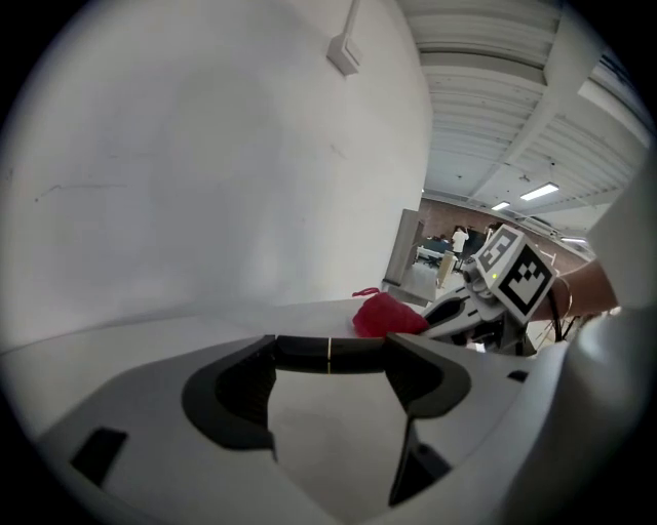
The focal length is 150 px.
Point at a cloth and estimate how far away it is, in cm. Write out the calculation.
Position in the image: (386, 314)
Edge pixels: (356, 313), (417, 313)
Apparent span = 417 - 356 = 61 px
Actual span: about 9.2 cm
Depth = focal length * actual span / apparent span = 150 * 9.2 / 61 = 22.6 cm
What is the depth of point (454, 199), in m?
3.968
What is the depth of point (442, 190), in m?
3.996
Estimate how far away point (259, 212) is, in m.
0.255
